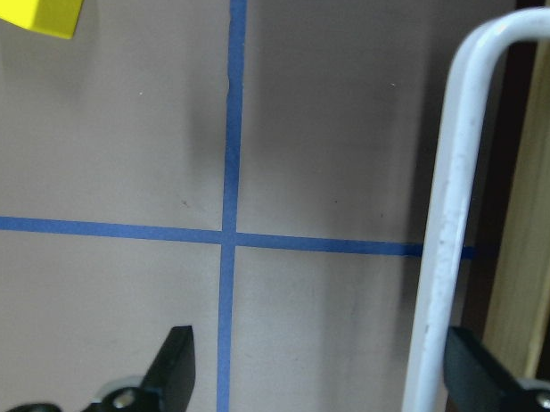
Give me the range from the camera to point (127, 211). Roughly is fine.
~29 centimeters.

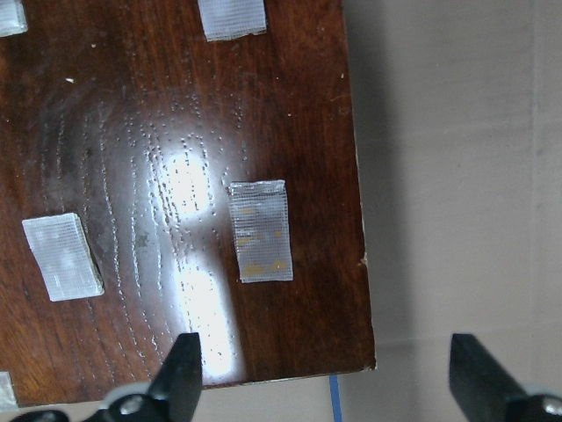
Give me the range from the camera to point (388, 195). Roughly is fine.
~42 centimeters.

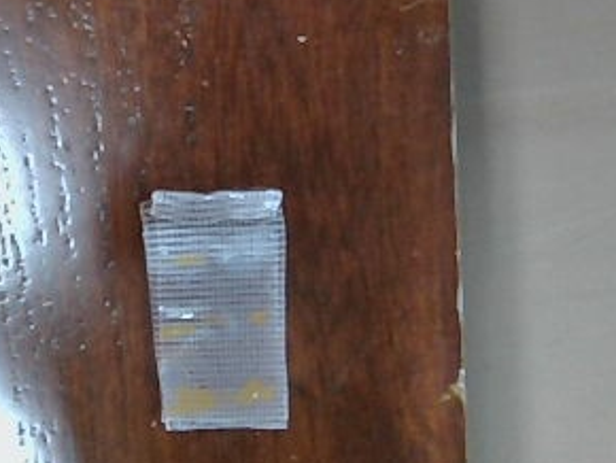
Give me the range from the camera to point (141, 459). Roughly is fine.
~24 centimeters.

